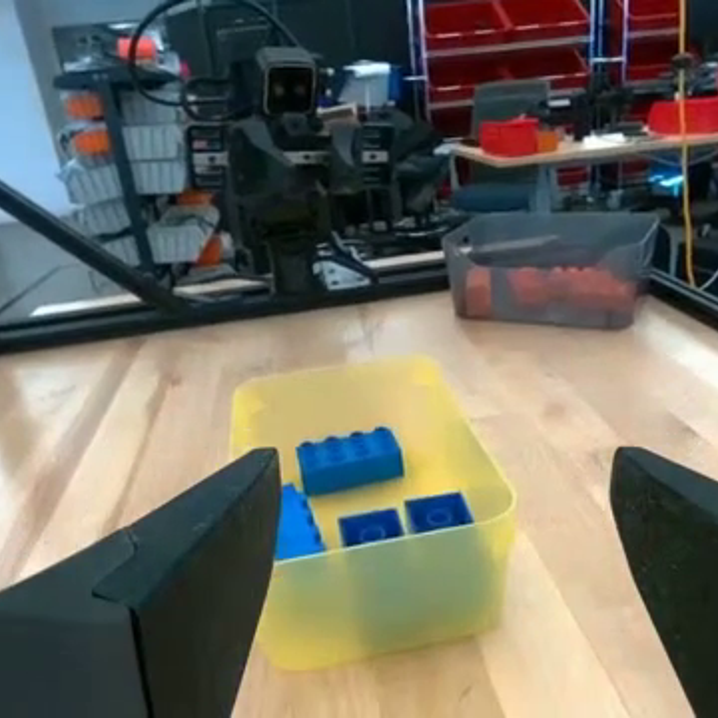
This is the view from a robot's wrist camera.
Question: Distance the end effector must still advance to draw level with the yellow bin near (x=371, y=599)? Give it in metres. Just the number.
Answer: 0.115

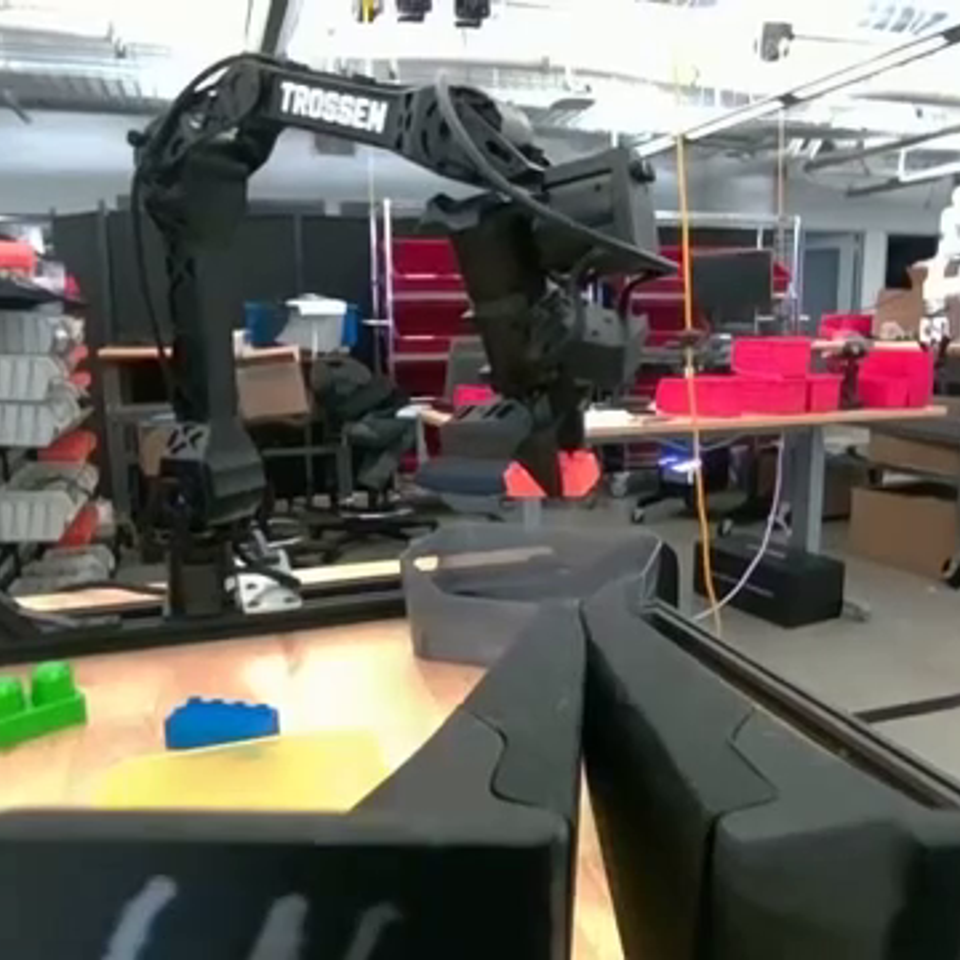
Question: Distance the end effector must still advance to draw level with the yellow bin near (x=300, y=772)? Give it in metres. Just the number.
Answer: 0.243

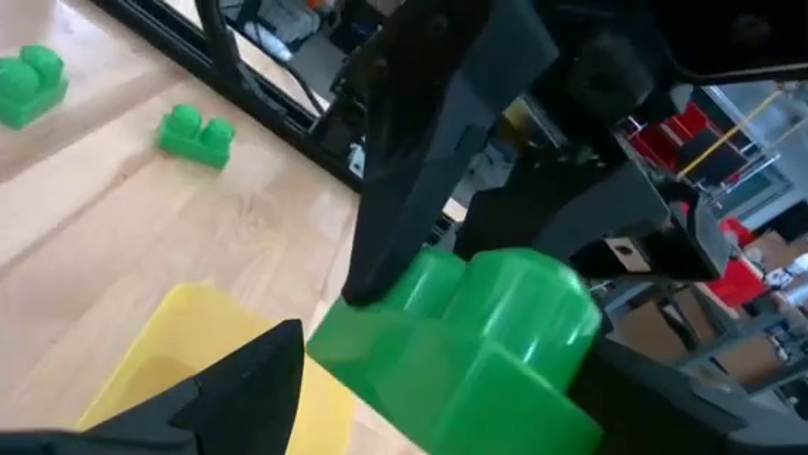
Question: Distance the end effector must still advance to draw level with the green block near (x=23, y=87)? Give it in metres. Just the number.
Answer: 0.244

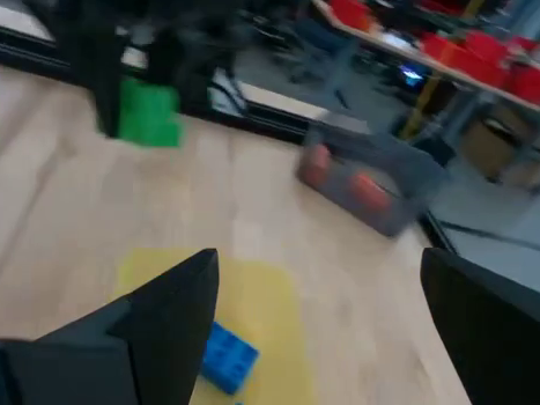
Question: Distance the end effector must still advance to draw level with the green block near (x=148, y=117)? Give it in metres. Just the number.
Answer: 0.154

